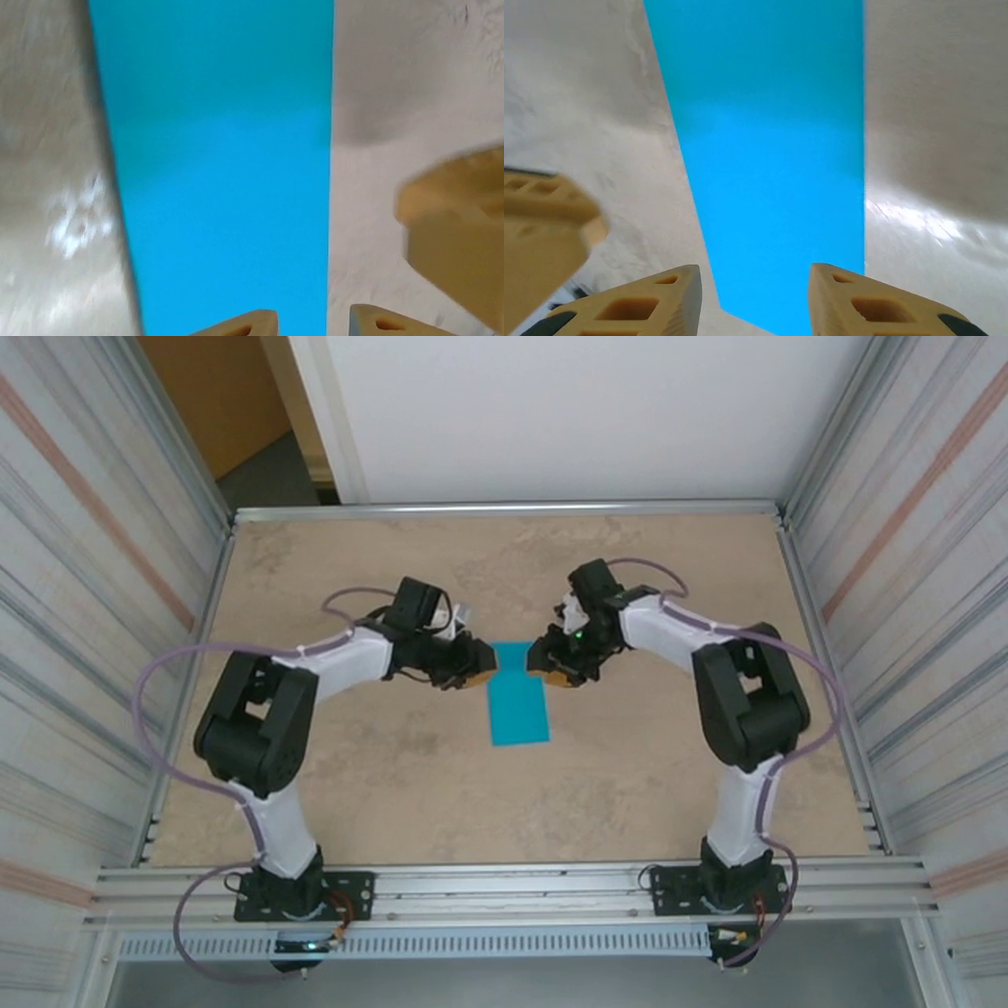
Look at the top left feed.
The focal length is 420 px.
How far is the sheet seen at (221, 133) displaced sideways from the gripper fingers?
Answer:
I'd say 0.030 meters to the left.
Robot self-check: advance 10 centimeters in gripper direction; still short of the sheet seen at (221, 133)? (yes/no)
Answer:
No.
